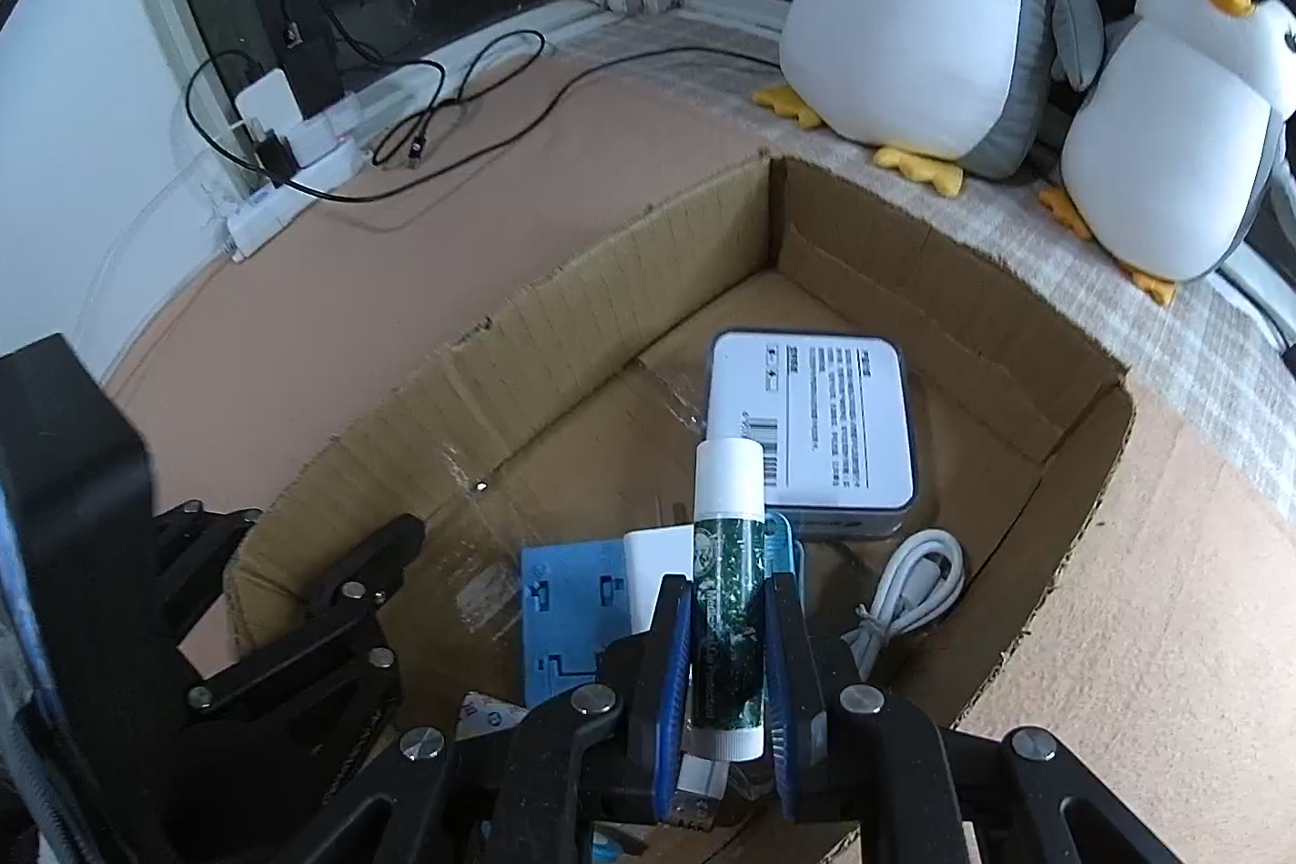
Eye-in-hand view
**Tell me if the white cap at (725, 465) would slide into a 3.7 cm opening without touching the sides.**
yes

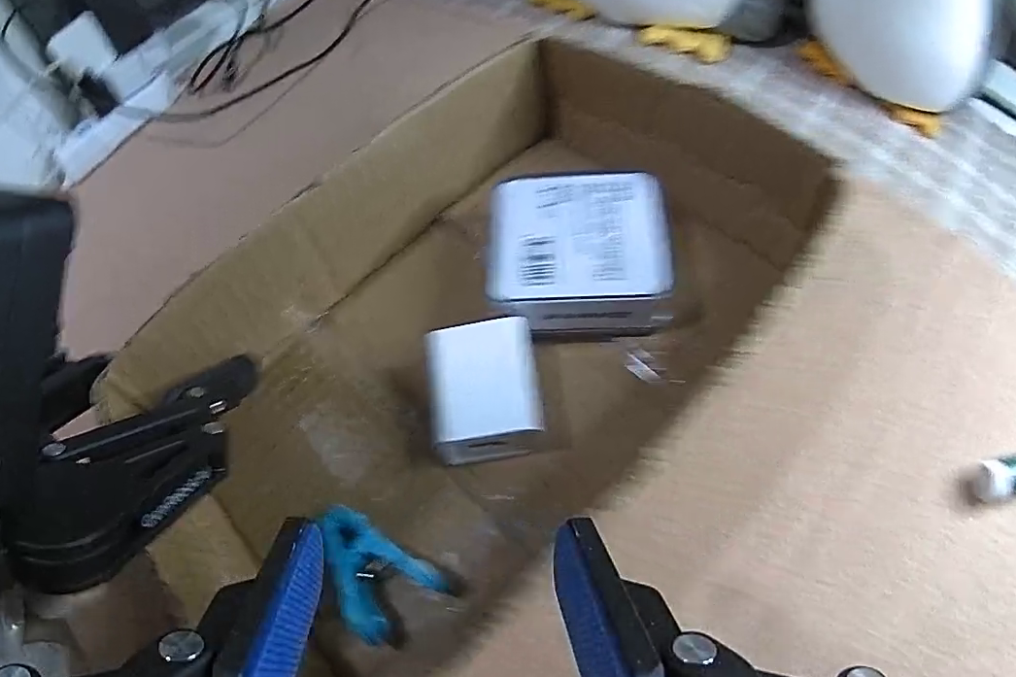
**Tell me if the white block at (484, 363) would slide into a 6.3 cm opening without touching the sides.**
yes

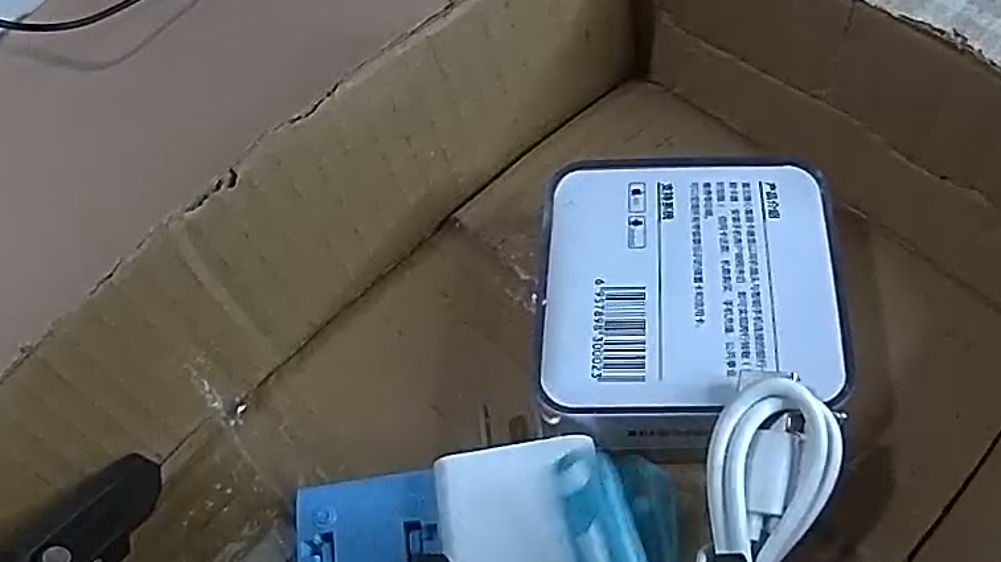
**Tell me if the white barcode case at (686, 277) would slide into a 9.5 cm opening without touching the sides.**
yes

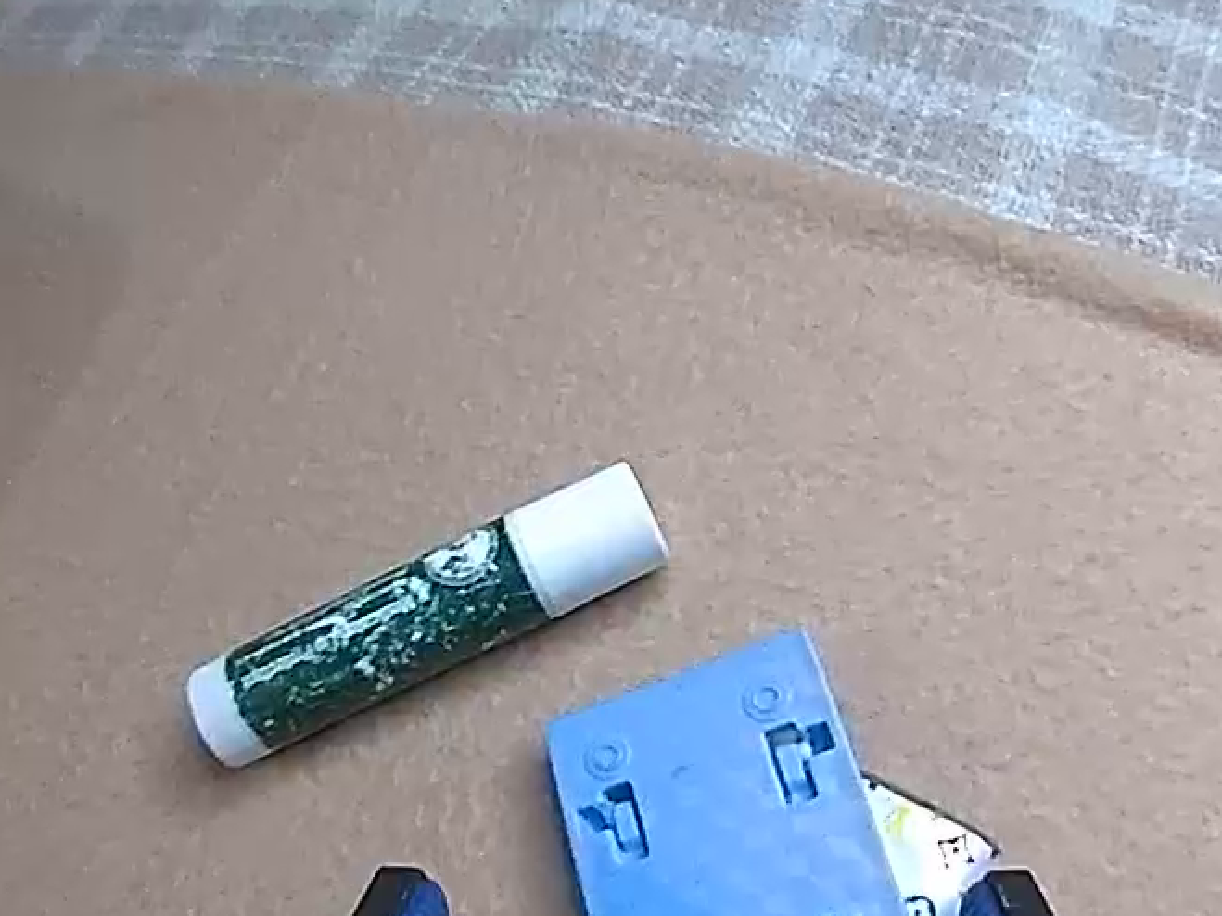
**Tell me if the green-and-white cylindrical tube at (585, 538) would slide into a 2.6 cm opening without touching the sides.**
yes

